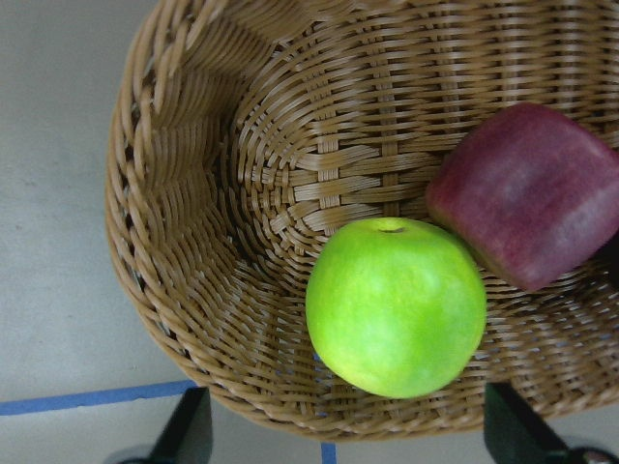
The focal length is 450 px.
The green apple seen at (397,307) is roughly 3.1 inches across.
In camera coordinates, the red apple seen at (527,193) has a depth of 7.0 inches.
